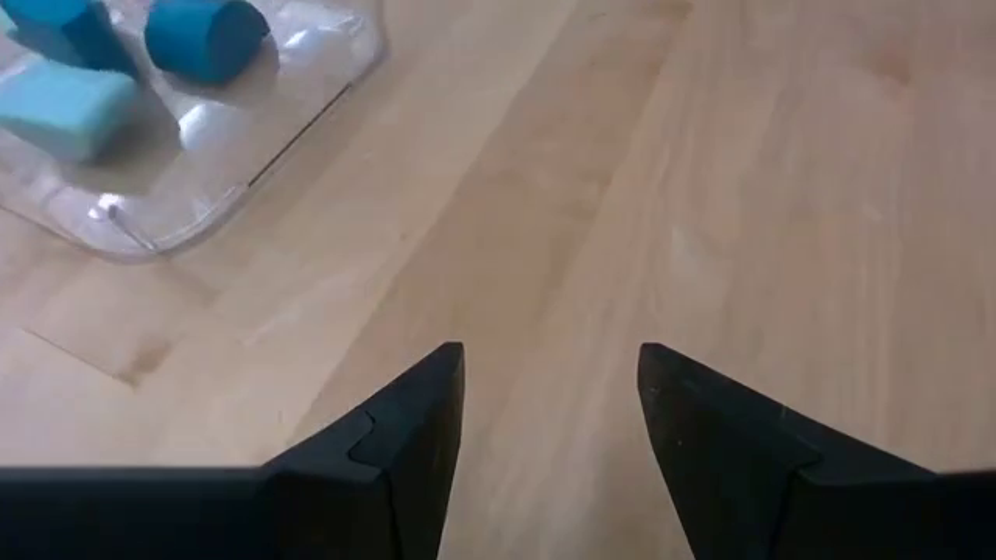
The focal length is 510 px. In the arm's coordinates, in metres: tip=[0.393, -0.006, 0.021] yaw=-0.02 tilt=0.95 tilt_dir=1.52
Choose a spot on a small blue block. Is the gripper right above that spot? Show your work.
Small blue block: at (64, 30)
Where the gripper would land: (537, 415)
Offset right in the image ≈ -0.167 m
Offset up in the image ≈ 0.131 m
Image right, in the arm's axes = (cos(yaw), sin(yaw)) = (cos(-0.02), sin(-0.02)) = (1.000, -0.020)
Image up, in the arm's axes = (-sin(yaw), cos(yaw)) = (0.020, 1.000)
Move = offset right × image right + offset up × image up = -0.167 × (1.000, -0.020) + 0.131 × (0.020, 1.000) = (-0.164, 0.134) m
Target = tip + move = (0.393, -0.006) + (-0.164, 0.134) = (0.229, 0.128) m
Length of the move = √((-0.164)² + 0.134²) = 0.212 m
Lined up (within 0.02 m)? 0.212 ≥ 0.02, so no
